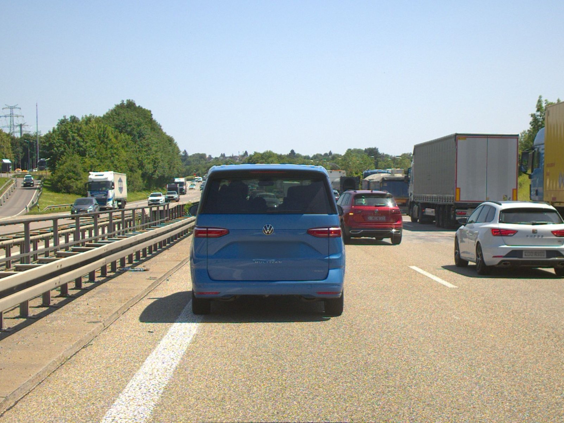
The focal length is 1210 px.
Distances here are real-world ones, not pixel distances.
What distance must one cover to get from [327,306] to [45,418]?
6.72m

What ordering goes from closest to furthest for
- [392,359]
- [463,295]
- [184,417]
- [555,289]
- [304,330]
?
[184,417] → [392,359] → [304,330] → [463,295] → [555,289]

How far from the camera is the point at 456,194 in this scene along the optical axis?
2013 inches

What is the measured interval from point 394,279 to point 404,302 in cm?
467

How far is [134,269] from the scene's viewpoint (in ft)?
74.4

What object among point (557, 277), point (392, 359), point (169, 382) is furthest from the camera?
point (557, 277)

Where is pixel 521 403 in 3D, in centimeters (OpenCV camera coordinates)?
(178, 142, 899)

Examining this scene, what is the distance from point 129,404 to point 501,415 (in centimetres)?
269

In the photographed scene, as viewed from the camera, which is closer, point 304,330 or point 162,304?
point 304,330

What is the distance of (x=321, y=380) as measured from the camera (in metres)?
10.0

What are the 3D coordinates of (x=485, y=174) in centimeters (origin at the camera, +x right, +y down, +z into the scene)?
(820, -148, 4863)

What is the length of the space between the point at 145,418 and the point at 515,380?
3.37 meters

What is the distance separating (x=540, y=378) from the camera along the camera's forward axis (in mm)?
10240

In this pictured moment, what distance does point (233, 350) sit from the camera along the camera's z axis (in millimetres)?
11848

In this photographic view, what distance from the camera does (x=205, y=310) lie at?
1444 centimetres

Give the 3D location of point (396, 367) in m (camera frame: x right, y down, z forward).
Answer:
(1.02, 1.38, 10.77)

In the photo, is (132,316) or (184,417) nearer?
(184,417)

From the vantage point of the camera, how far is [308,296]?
13908 millimetres

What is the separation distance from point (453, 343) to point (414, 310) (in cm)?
341

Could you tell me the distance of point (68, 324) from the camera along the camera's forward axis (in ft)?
44.2

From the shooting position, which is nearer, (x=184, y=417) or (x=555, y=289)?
(x=184, y=417)

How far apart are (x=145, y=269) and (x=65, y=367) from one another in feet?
40.2

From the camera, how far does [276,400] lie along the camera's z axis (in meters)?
9.10
